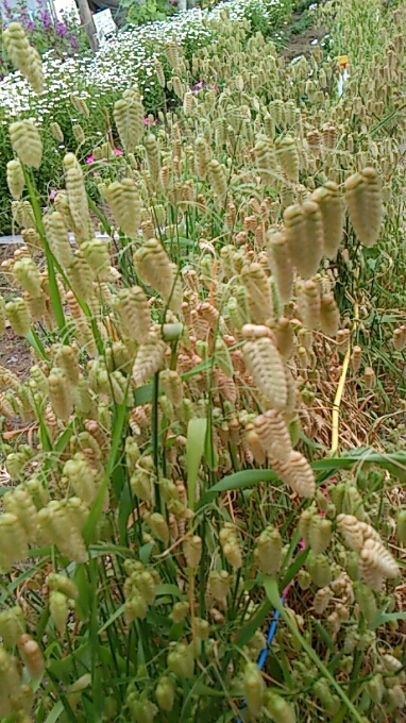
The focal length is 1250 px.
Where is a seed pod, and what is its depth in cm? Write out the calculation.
Pixel: (365, 204)
Edges: (362, 170), (369, 247)
Apparent size = √((369 − 362)² + (247 − 170)²) = 77 px
Actual size ≈ 2.2 cm
Distance from the camera = focal length × actual size / apparent size = 1250 × 2.2 / 77 = 35.7 cm
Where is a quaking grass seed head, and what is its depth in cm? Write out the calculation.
Pixel: (27, 143)
Edges: (18, 120), (36, 168)
Apparent size = √((36 − 18)² + (168 − 120)²) = 51 px
Actual size ≈ 1.7 cm
Distance from the camera = focal length × actual size / apparent size = 1250 × 1.7 / 51 = 41.7 cm
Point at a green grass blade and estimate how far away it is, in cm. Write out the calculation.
Pixel: (195, 455)
Edges: (190, 508), (198, 419)
Apparent size = √((198 − 190)² + (508 − 419)²) = 89 px
Actual size ≈ 2.9 cm
Distance from the camera = focal length × actual size / apparent size = 1250 × 2.9 / 89 = 40.7 cm
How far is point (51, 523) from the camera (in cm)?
37.6
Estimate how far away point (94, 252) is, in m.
0.412
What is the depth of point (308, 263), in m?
0.354
